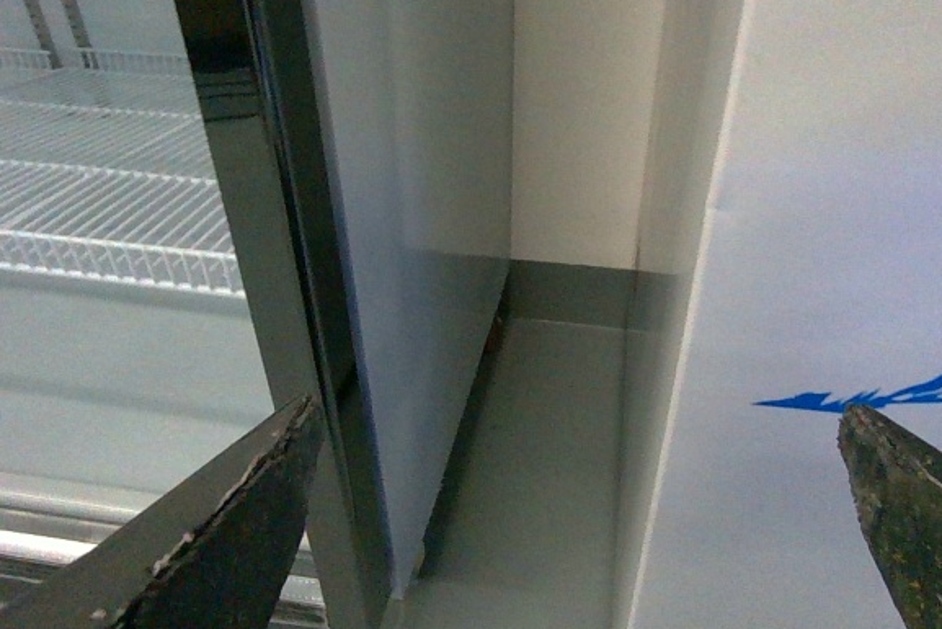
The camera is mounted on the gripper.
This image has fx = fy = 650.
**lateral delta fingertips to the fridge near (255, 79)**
Left: 112 millimetres

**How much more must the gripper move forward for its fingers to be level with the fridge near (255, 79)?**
182 millimetres

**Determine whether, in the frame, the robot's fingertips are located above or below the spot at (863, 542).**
Above

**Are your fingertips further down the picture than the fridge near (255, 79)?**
Yes

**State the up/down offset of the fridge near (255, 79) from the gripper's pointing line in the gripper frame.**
Up: 13 millimetres

